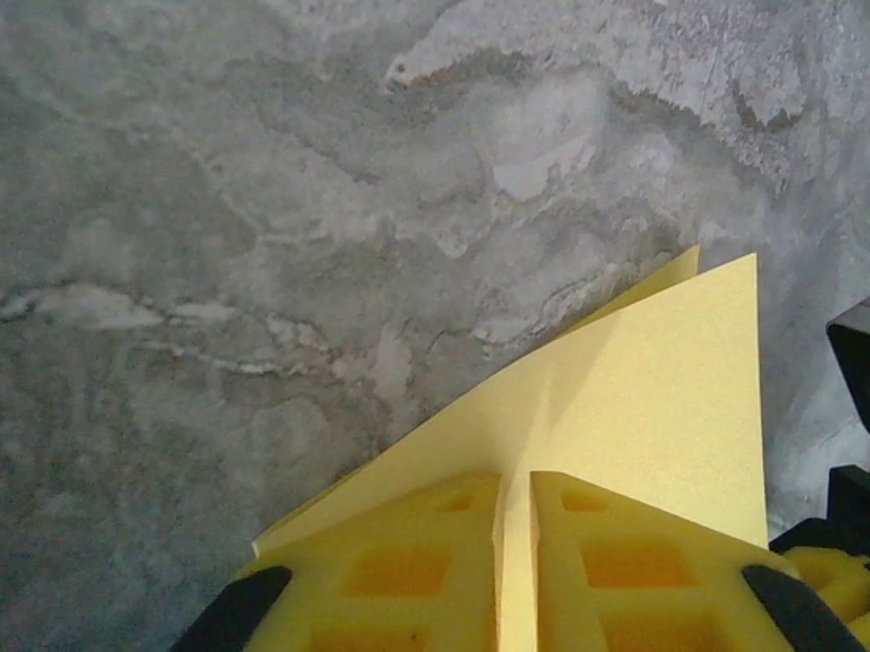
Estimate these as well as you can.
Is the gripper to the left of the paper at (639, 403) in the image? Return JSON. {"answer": true}
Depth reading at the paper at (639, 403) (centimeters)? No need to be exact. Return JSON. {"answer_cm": 11}
